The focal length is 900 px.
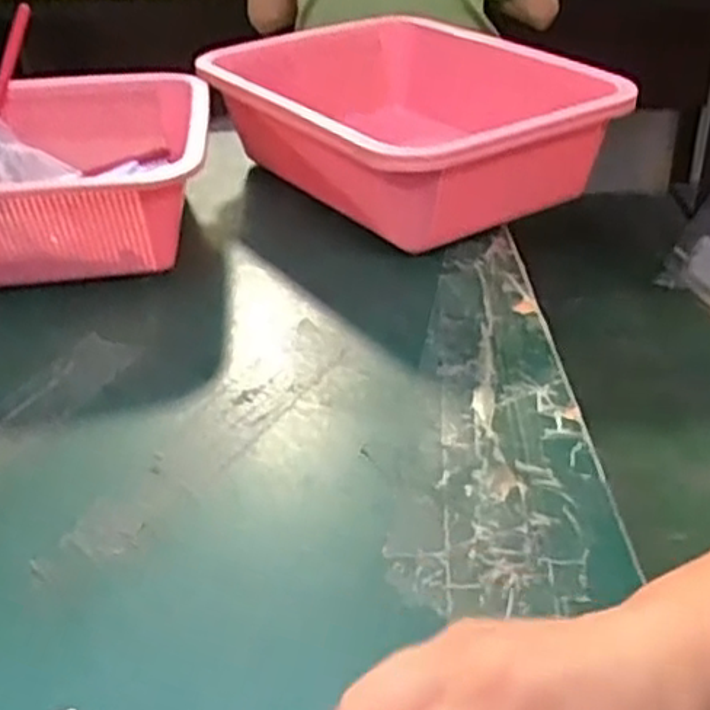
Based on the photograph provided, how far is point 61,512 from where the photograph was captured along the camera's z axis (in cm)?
41.7

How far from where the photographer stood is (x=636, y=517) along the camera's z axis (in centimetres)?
141.2

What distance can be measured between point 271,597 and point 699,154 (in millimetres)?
2450

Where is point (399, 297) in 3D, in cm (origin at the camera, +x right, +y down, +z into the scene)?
(2.9, -3.6, 56.9)

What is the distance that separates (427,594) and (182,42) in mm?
1254

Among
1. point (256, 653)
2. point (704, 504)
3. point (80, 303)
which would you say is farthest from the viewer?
point (704, 504)

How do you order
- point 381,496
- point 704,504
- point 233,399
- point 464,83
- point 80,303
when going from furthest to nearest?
point 704,504
point 464,83
point 80,303
point 233,399
point 381,496

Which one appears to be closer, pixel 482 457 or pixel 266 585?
pixel 266 585

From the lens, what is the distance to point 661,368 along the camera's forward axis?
5.835 ft

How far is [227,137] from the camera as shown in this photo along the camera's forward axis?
779 mm

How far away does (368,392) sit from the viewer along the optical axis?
48.8 cm

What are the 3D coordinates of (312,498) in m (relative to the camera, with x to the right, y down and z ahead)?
(-0.019, 0.067, 0.417)

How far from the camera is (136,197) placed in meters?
0.551

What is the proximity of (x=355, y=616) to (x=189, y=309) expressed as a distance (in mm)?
288

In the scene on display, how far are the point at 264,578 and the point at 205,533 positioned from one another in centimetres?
4.1

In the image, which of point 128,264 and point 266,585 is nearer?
point 266,585

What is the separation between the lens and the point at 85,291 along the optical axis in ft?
1.950

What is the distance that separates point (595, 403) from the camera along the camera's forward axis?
167.5 centimetres

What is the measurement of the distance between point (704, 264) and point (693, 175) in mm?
693

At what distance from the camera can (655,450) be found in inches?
61.09

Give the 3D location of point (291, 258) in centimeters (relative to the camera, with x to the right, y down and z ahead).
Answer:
(-4.4, -6.8, 64.5)

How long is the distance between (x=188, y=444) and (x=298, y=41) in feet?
1.459
